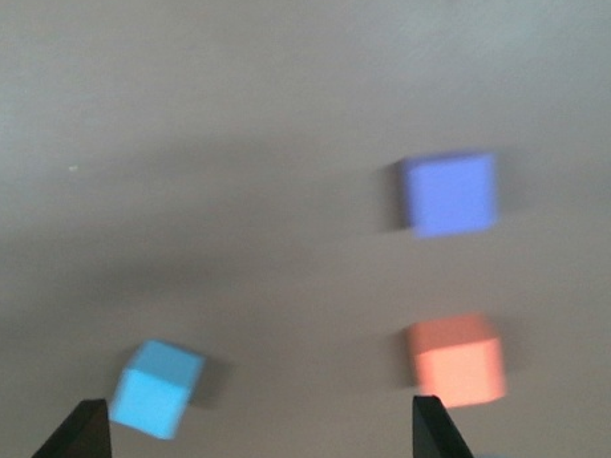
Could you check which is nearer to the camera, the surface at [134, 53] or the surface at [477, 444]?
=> the surface at [134, 53]
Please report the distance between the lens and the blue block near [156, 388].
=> about 49.2 cm
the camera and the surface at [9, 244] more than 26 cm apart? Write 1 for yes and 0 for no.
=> 1
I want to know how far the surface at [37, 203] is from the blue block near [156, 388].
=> about 21.6 cm
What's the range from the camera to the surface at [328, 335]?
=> about 53.0 cm
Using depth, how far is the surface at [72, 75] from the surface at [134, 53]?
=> about 6.3 cm
